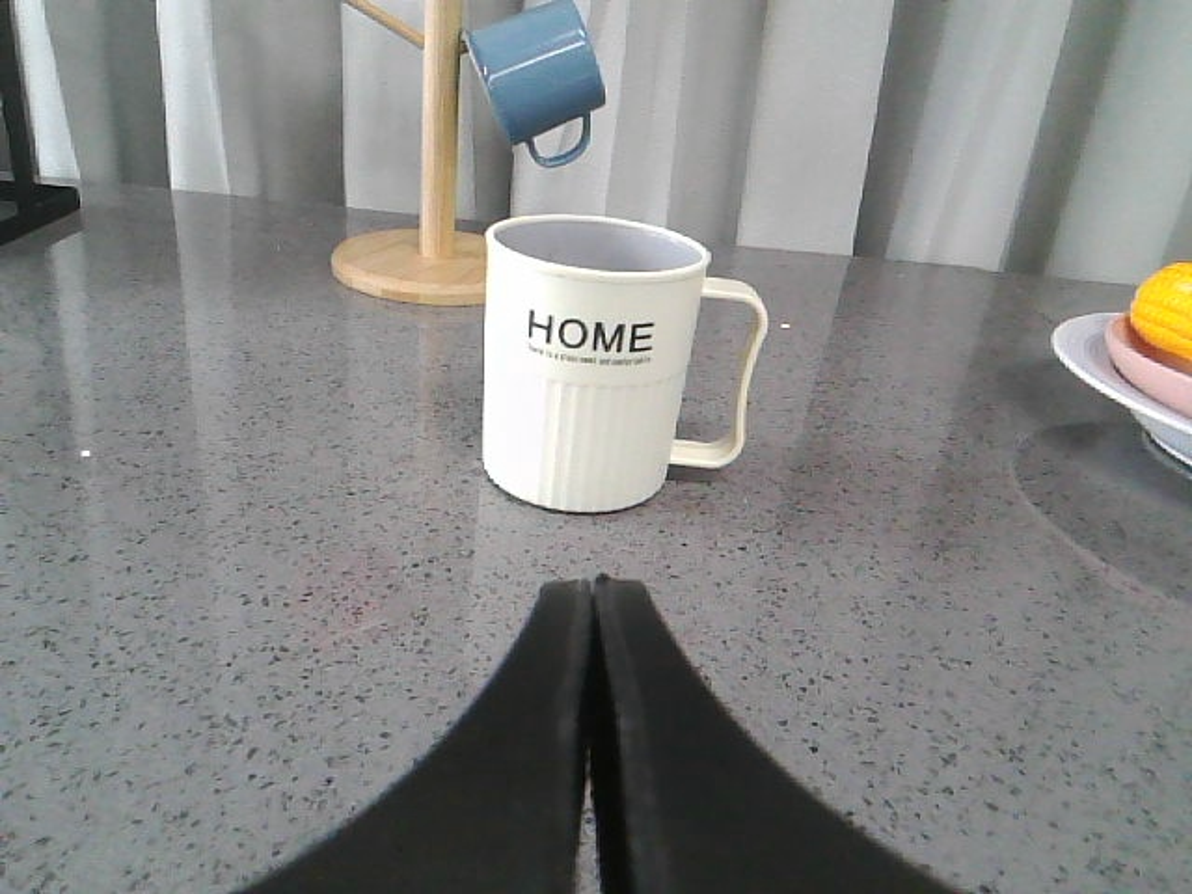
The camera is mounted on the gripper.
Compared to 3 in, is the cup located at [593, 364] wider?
yes

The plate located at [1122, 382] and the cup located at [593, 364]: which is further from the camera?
Looks like the plate.

